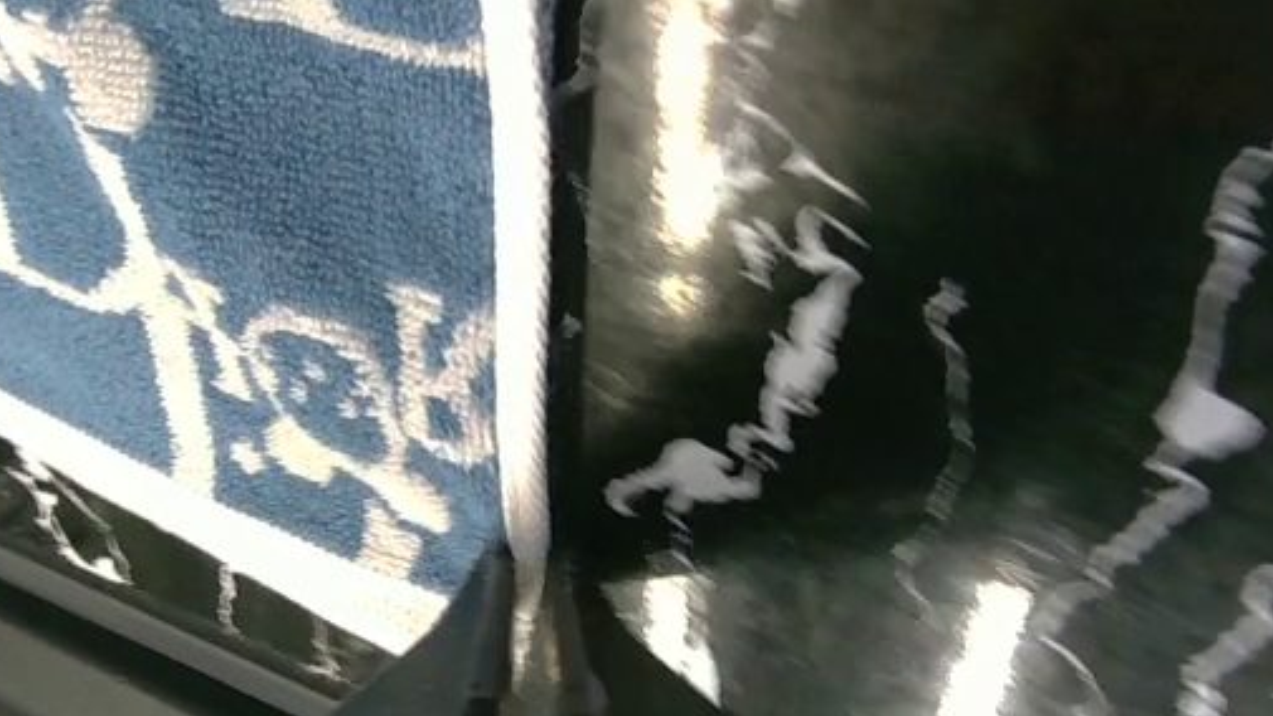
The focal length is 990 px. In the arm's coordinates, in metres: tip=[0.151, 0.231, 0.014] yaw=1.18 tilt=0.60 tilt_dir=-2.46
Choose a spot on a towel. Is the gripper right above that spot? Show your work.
Towel: at (137, 147)
Where the gripper would land: (530, 578)
Gap right in the image ~ -0.058 m
Gap up in the image ~ 0.058 m
Image right, in the arm's axes = (cos(yaw), sin(yaw)) = (cos(1.18), sin(1.18)) = (0.381, 0.925)
Image up, in the arm's axes = (-sin(yaw), cos(yaw)) = (-0.925, 0.381)
Move = gap right * image right + gap up * image up = -0.058 * (0.381, 0.925) + 0.058 * (-0.925, 0.381) = (-0.076, -0.032) m
Target = tip + move = (0.151, 0.231) + (-0.076, -0.032) = (0.075, 0.199) m
Distance to move = sqrt((-0.076)**2 + (-0.032)**2) = 0.082 m
Lined up (within 0.02 m)? 0.082 >= 0.02, so no
